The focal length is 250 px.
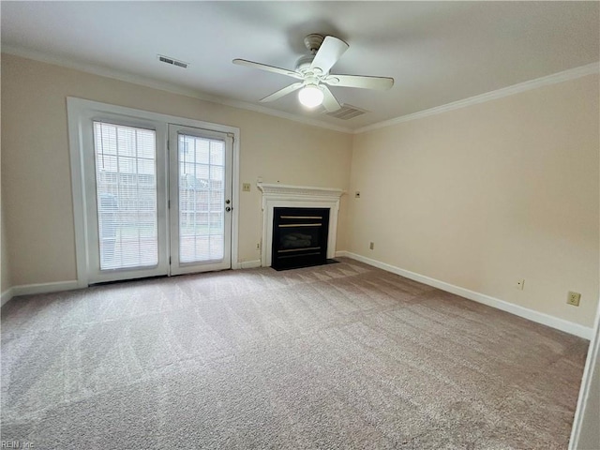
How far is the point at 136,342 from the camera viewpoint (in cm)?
194

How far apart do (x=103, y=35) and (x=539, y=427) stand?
13.4 feet

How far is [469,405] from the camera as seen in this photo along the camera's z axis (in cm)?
151

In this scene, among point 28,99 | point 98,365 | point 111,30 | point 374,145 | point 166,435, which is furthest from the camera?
point 374,145

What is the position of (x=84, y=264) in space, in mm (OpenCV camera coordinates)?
(-2461, 456, 2869)

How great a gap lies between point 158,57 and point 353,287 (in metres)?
3.33

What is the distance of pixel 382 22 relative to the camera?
1.82 m

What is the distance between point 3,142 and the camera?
2400 millimetres

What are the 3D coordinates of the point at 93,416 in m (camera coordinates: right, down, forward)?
(-1.08, 1.00, 1.31)

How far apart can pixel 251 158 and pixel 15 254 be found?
2.80 meters

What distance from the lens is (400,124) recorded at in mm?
3877

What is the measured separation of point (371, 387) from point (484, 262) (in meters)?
2.29

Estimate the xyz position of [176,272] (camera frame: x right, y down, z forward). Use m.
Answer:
(-1.68, 0.64, 3.42)

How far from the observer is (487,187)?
2939 millimetres

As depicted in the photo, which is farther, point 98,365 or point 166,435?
point 98,365

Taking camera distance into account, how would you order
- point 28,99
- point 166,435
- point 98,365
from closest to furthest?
point 166,435 < point 98,365 < point 28,99

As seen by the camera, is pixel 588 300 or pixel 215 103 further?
pixel 215 103

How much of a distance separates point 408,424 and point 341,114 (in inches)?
146

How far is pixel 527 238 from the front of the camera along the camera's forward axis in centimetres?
264

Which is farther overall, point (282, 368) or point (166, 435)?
point (282, 368)

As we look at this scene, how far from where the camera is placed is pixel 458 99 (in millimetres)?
3078

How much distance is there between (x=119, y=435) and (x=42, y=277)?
2440 millimetres

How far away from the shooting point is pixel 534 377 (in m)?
1.77
